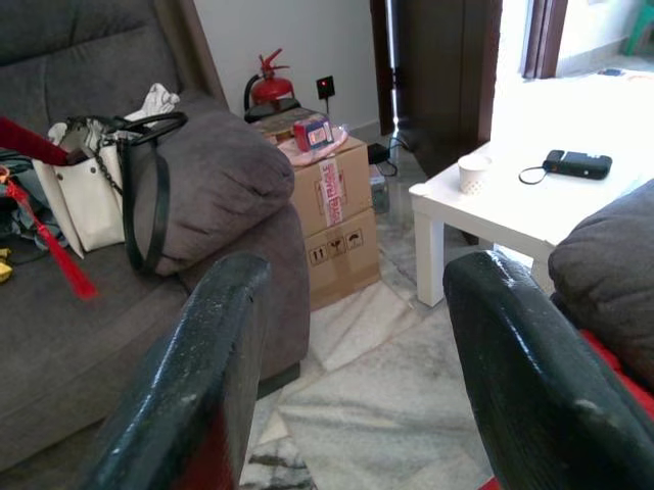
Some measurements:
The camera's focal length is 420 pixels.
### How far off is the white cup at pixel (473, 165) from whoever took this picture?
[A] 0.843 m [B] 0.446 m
A

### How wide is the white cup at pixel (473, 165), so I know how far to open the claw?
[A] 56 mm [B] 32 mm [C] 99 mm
A

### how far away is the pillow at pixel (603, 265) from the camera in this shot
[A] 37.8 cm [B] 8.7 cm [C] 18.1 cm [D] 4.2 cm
A

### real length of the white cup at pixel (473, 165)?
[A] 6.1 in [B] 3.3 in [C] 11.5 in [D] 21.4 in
B

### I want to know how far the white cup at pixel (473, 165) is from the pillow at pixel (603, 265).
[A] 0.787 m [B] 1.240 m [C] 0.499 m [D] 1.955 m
C

